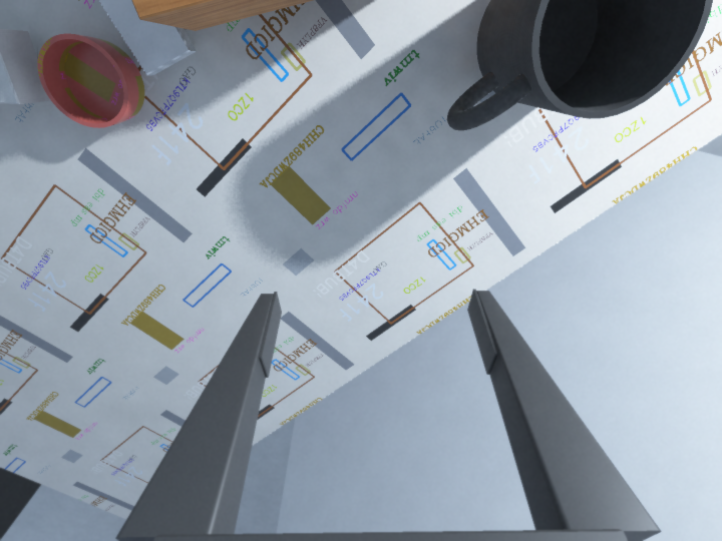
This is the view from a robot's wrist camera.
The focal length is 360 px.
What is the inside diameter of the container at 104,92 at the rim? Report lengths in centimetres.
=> About 4.3 centimetres
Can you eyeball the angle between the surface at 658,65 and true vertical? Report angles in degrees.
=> About 0 deg
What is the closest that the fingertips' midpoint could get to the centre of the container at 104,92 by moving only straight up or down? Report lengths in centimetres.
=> About 17.8 centimetres
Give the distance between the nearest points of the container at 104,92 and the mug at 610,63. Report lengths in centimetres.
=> About 18.6 centimetres
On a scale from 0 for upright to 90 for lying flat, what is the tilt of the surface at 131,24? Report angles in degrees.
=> About 90 deg
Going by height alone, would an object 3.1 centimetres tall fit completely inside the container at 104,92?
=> No
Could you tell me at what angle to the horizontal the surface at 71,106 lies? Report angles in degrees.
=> About 88 deg
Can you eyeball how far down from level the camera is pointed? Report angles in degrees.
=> About 60 deg
